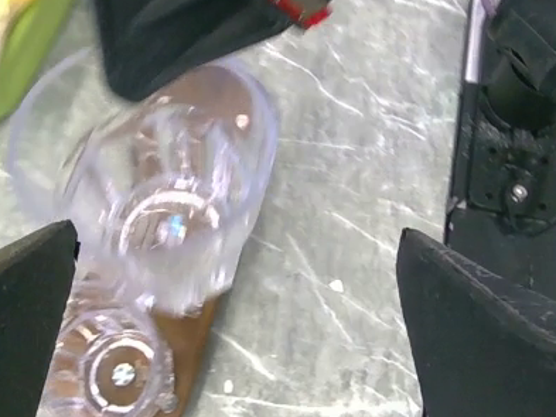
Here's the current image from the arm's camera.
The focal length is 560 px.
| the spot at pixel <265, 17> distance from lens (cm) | 16 |
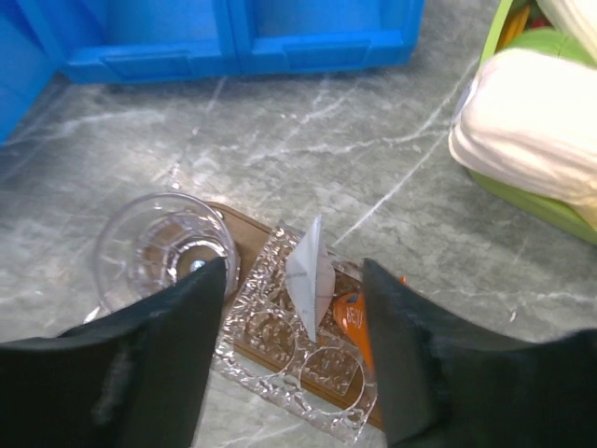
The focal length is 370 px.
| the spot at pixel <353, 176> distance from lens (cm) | 35 |
